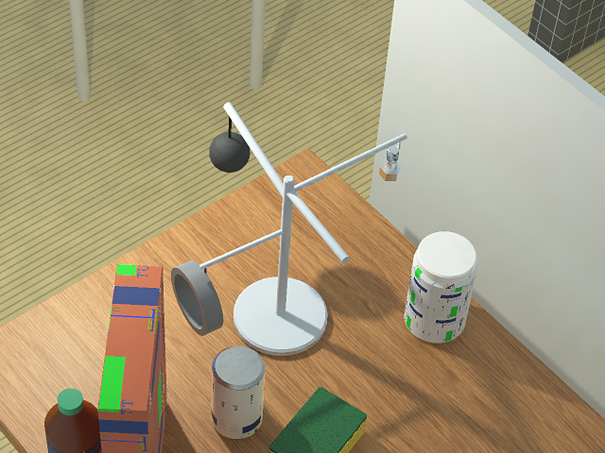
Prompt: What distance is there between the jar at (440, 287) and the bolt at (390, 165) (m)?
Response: 0.17

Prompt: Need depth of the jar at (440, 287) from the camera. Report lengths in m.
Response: 2.01

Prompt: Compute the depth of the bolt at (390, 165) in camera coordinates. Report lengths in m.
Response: 2.00

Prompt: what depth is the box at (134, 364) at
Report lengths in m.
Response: 1.72

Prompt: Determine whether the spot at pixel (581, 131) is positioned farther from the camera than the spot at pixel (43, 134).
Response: No

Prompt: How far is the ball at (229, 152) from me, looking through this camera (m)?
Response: 2.02

